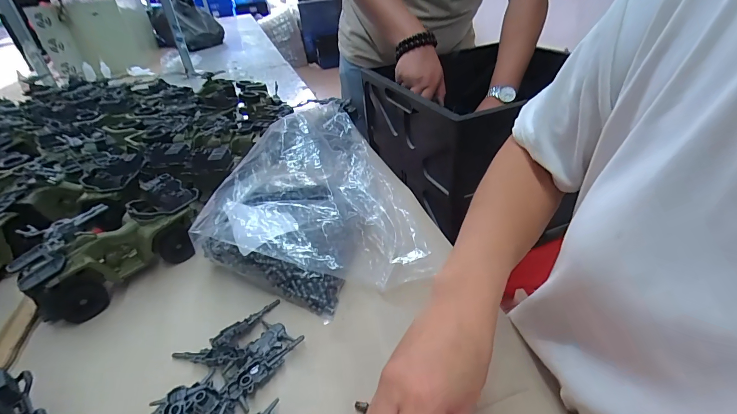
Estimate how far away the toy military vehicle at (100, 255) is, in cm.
44.3
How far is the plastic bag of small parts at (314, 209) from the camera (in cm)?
43.8
